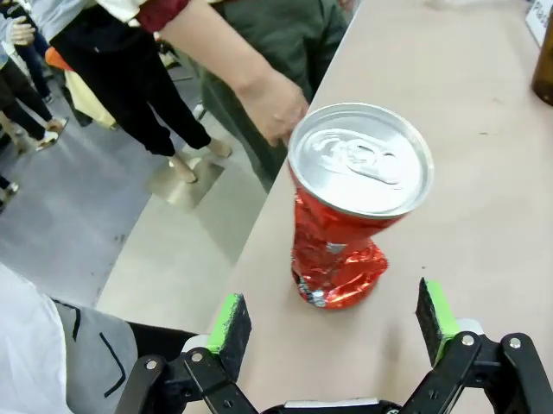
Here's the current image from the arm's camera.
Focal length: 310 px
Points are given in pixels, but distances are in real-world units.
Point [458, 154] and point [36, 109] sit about 3.23 meters from each other.
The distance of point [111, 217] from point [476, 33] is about 1.70 meters.
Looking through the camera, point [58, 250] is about 1.53 meters away.
